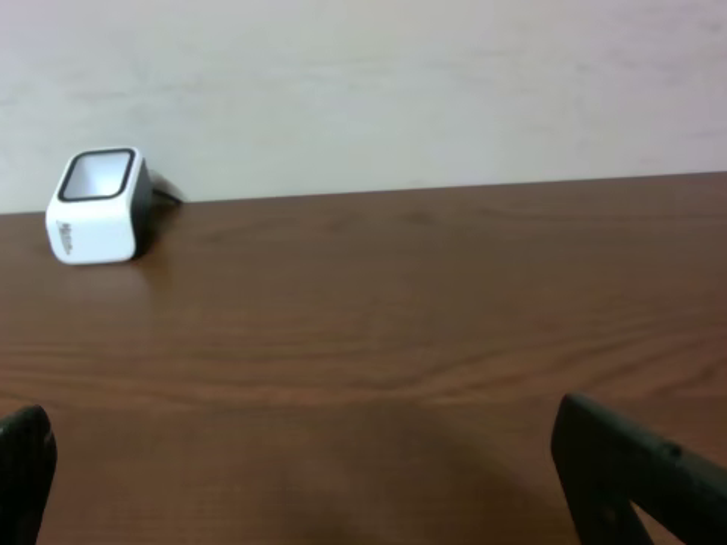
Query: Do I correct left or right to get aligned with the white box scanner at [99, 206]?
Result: left
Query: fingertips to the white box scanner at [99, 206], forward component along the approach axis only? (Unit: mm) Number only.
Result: 374
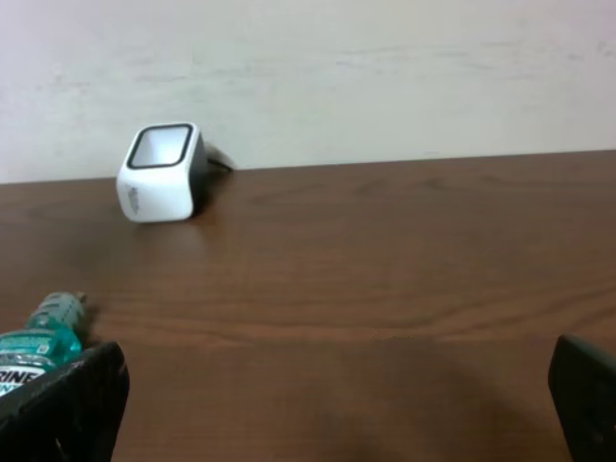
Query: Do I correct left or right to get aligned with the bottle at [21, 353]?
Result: left
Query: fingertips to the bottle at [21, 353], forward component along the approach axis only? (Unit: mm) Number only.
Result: 142
